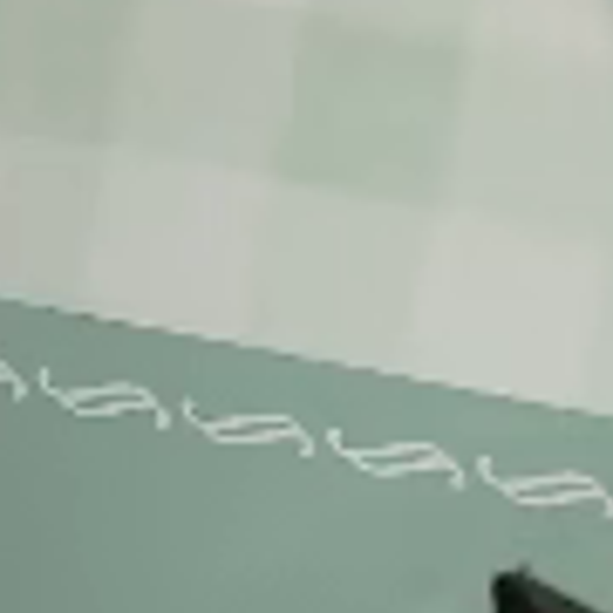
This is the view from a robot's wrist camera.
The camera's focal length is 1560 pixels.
**Question:** Give the depth of pixel (71,303) relative to the camera. In inches, please. Leave out the unit.
**Answer:** 14.6

**Question:** how far pixel (30,17) from pixel (521,228)
In inches, please. Leave out the unit.
**Answer:** 5.0

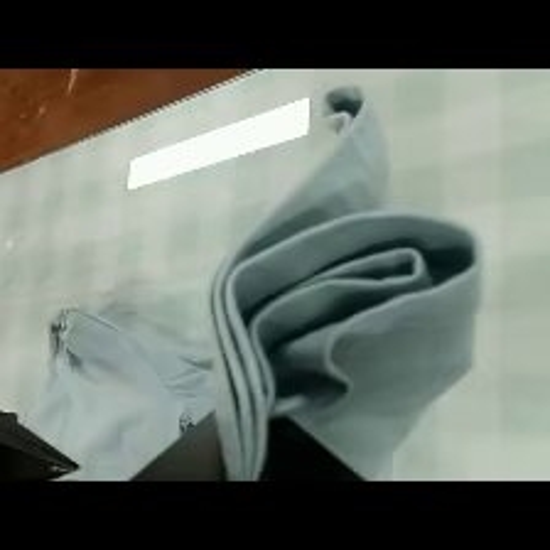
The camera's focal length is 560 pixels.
**Question:** Give the depth of pixel (433,443) relative to the camera. In inches, please. Leave out the unit.
**Answer:** 14.4

**Question:** how far pixel (519,313) from pixel (497,197)
In inches, please. Leave out the unit.
**Answer:** 3.1

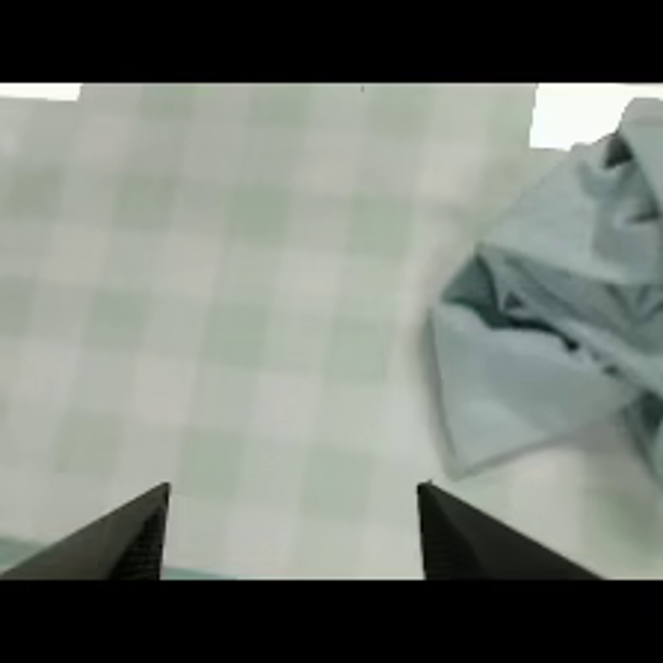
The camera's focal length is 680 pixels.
**Question:** Give the depth of pixel (374,537) relative to the camera. In inches, please. Leave out the unit.
**Answer:** 15.1

**Question:** how far pixel (374,537) from pixel (72,362)
In inches, please. Leave out the unit.
**Answer:** 8.5

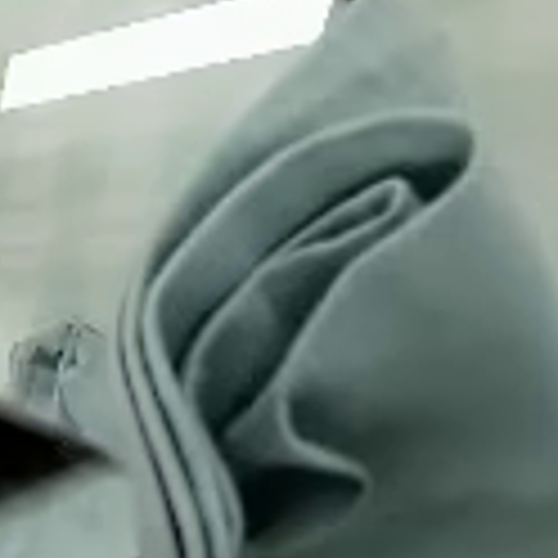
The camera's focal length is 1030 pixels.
**Question:** Give the depth of pixel (15,303) relative to the camera. In inches, please. Leave out the unit.
**Answer:** 24.5

**Question:** how far pixel (474,51) from pixel (42,20)
In inches, please. Leave out the unit.
**Answer:** 12.1

